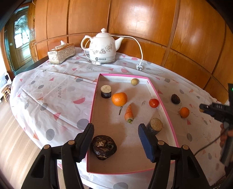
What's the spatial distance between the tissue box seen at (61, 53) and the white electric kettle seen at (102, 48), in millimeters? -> ~270 millimetres.
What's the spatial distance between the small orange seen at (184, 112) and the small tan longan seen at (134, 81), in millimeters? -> ~211 millimetres.
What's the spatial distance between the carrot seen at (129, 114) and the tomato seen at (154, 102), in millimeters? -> ~90 millimetres.
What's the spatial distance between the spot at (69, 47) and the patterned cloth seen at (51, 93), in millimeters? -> ~386 millimetres.
